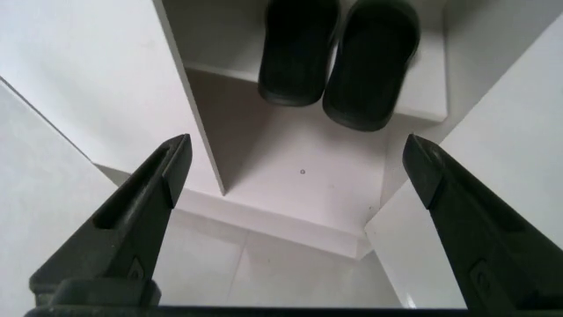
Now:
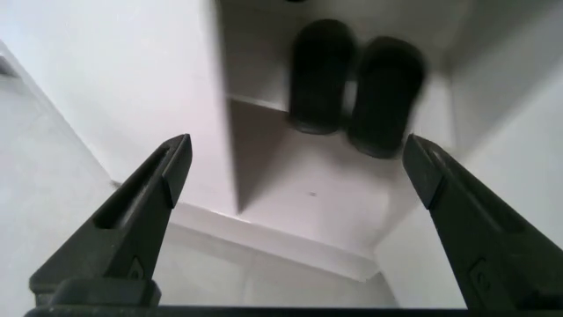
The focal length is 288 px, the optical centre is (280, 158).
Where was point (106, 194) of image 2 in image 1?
[97, 178]
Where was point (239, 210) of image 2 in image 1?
[226, 190]
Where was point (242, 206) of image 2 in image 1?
[228, 186]
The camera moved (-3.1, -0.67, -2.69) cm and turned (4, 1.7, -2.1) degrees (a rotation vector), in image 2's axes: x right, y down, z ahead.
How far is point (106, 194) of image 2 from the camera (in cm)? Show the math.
Match in image 1: (97, 178)
Lens distortion: small
Without the rotation = (97, 178) rotated by (-4, -1.7, 2.1) degrees = (82, 192)
Disparity in x = 82 - 106 = -24 px
Pixels from centre = 82 - 280 = -198 px
Depth = (focal length * move right - pixels from centre * move ahead) / disparity = (288 * (-3.1) - (-198) * (-2.69)) / (-24) = (-892.8 - 532.62) / (-24) = -1425.42 / (-24) = 59.4 cm
